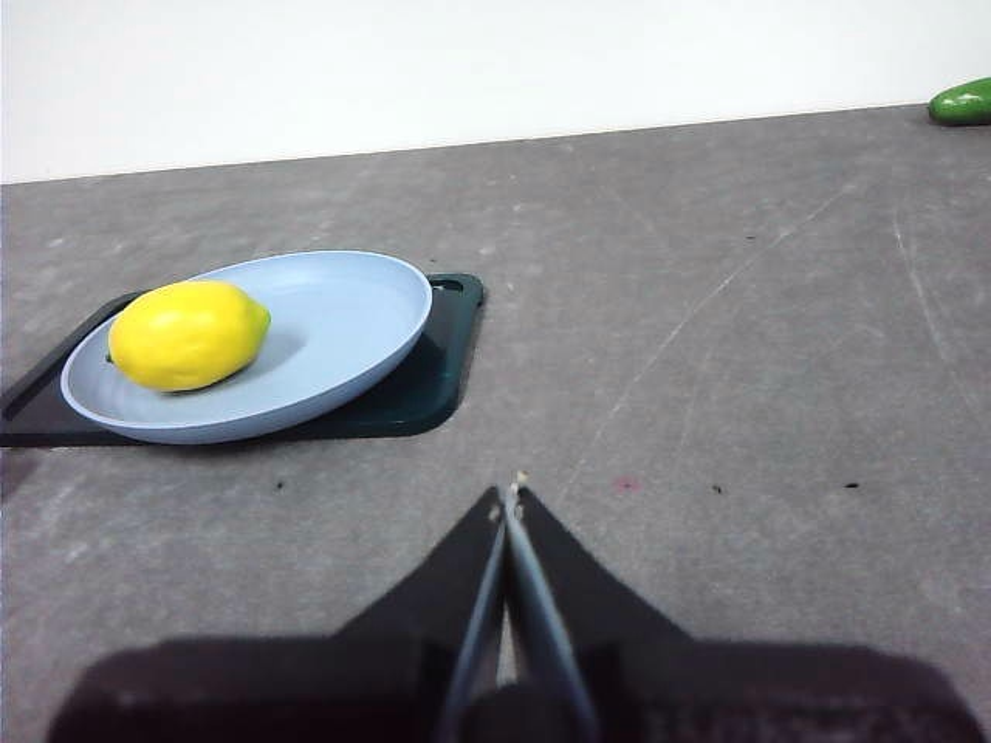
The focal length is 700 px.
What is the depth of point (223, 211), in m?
0.667
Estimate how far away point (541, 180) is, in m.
0.637
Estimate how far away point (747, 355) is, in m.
0.369
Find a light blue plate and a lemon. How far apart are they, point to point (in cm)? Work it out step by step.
Light blue plate: at (349, 310), depth ≈ 43.5 cm
Lemon: at (188, 333), depth ≈ 35.4 cm
Offset across the image ≈ 6.5 cm
Depth offset = 43.5 - 35.4 = 8.1 cm
Straight-line distance = sqrt(offset across the image^2 + depth offset^2) = sqrt(6.5^2 + 8.1^2) = 10.4 cm
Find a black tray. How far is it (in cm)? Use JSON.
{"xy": [418, 395], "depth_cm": 36.5}
